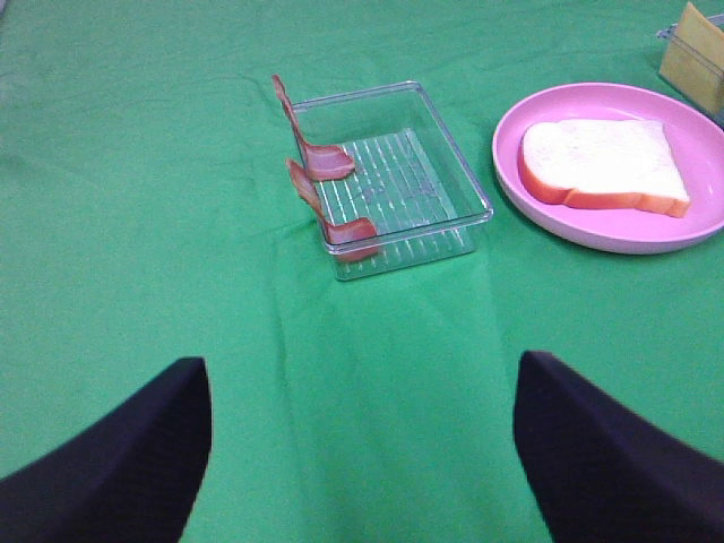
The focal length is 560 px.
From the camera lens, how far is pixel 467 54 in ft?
2.173

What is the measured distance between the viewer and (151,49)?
2.292 ft

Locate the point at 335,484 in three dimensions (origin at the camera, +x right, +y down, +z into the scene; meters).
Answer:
(-0.015, 0.147, 0.347)

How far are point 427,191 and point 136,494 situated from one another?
1.469 feet

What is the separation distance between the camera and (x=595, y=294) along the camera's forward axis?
0.432m

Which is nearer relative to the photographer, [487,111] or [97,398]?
[97,398]

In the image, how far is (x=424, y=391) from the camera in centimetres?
38.5

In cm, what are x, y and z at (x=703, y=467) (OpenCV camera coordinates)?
(4.6, 3.0, 7.5)

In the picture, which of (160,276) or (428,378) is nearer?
(428,378)

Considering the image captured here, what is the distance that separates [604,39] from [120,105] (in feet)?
1.859

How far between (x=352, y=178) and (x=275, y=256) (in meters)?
0.114

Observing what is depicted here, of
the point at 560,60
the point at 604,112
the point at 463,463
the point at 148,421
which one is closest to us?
the point at 148,421

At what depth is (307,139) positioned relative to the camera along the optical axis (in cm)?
55.8

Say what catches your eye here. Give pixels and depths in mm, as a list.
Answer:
- bacon tray [453,170]: 492 mm

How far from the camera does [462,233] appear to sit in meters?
0.475

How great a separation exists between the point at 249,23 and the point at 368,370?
52.8 cm

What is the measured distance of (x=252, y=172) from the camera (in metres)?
0.541

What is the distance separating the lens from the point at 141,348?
0.416 meters
